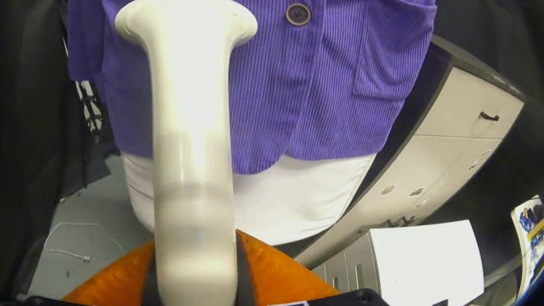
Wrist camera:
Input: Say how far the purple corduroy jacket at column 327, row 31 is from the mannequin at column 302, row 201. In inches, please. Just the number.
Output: 10.9
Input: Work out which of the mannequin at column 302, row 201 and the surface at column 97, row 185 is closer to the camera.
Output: mannequin at column 302, row 201
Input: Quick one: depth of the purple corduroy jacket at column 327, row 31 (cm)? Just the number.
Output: 25.6
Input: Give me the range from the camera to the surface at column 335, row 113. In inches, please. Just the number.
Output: 12.8
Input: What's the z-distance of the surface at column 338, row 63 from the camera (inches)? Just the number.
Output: 11.2
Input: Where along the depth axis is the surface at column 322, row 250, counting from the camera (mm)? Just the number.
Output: 896
